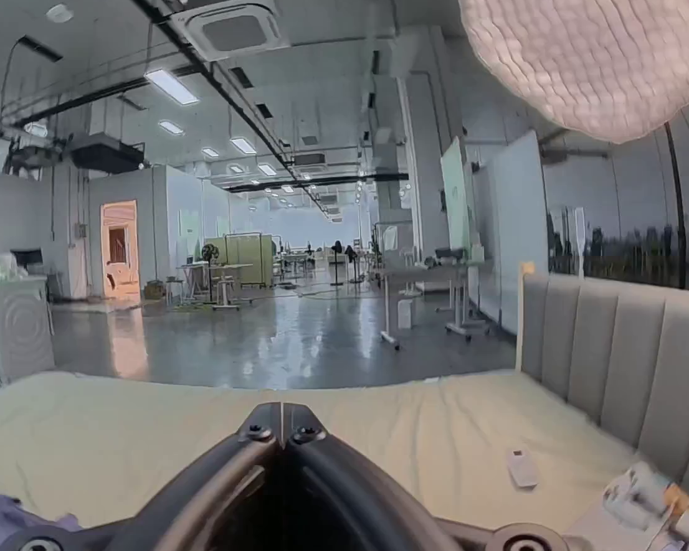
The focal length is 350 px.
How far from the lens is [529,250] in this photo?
2.894m

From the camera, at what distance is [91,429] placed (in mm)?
759

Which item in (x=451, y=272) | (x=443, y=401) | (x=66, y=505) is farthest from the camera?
(x=451, y=272)

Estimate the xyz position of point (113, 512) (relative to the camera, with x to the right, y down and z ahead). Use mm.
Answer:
(-410, 464, 472)

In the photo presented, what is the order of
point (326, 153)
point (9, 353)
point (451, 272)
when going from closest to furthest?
1. point (9, 353)
2. point (451, 272)
3. point (326, 153)

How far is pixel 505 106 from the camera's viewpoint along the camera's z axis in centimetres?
690.2

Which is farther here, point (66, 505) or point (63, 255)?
point (63, 255)

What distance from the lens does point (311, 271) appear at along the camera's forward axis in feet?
24.514

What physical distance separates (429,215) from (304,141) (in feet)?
12.423

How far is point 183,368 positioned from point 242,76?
6.670 meters

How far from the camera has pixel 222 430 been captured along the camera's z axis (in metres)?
0.874

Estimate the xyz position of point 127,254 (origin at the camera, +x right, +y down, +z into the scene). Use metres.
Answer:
(-4.711, -0.414, 6.717)

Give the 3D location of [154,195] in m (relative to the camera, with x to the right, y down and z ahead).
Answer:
(-3.935, -1.667, 6.532)

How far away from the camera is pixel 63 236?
5.913 meters

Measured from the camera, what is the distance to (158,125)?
688.8 centimetres

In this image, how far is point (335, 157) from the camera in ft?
26.392

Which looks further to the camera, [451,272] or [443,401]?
[451,272]

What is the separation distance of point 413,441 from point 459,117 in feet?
21.158

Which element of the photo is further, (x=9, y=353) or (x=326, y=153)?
(x=326, y=153)

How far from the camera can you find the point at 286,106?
26.235 ft

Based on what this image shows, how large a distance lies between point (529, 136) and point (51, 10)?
4.362 metres

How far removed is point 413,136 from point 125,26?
551.3 cm

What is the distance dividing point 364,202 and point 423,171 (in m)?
1.784
